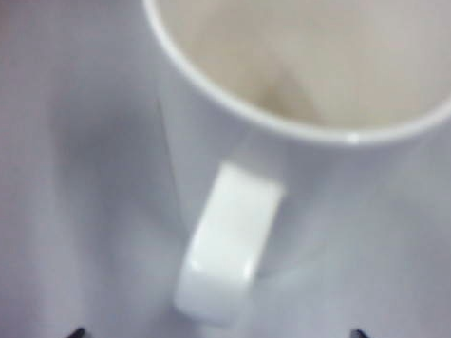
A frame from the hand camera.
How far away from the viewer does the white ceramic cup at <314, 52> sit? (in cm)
around 15.6 centimetres
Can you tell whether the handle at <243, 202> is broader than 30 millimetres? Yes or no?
no
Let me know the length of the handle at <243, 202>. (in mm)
around 34 millimetres
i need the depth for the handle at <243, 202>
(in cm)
around 9.6 centimetres
